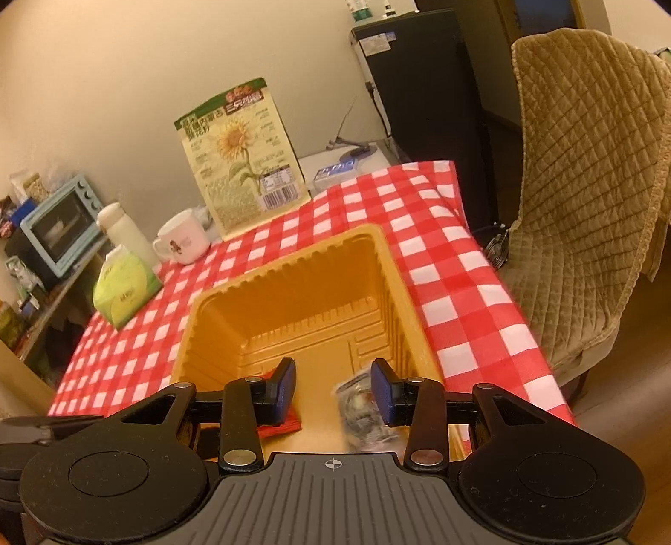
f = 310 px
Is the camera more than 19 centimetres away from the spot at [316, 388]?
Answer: Yep
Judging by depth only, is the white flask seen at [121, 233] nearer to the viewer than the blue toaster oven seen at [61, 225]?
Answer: Yep
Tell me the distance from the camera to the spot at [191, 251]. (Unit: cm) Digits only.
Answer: 57
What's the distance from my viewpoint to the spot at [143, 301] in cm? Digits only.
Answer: 53
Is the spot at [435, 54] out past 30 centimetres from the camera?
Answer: Yep
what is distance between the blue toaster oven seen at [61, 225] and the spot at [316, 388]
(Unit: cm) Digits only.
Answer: 142
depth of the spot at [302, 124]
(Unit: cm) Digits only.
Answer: 112
